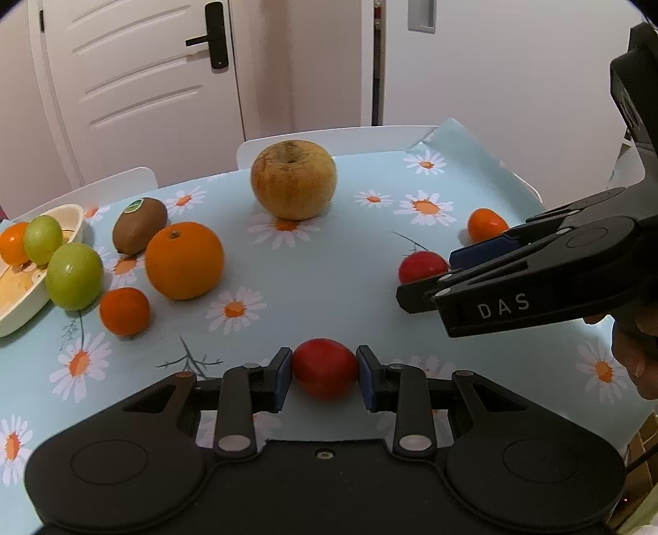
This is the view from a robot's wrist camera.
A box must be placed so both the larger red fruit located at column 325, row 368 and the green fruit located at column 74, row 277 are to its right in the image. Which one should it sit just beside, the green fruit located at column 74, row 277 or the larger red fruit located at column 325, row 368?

the green fruit

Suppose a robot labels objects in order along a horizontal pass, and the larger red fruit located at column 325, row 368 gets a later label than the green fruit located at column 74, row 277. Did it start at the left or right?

left

